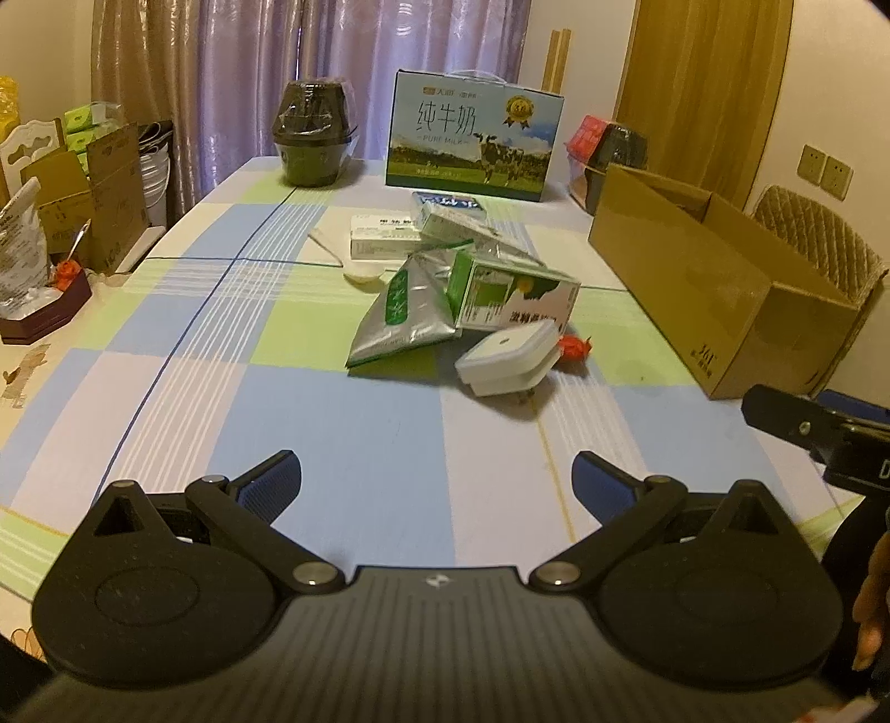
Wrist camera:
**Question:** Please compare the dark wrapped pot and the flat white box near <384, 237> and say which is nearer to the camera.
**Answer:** the flat white box

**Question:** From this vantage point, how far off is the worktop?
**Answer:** 10.1 inches

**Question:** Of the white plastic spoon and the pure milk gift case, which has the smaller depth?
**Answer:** the white plastic spoon

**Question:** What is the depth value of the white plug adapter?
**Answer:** 10.5 inches

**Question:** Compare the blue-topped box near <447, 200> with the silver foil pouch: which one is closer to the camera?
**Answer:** the silver foil pouch

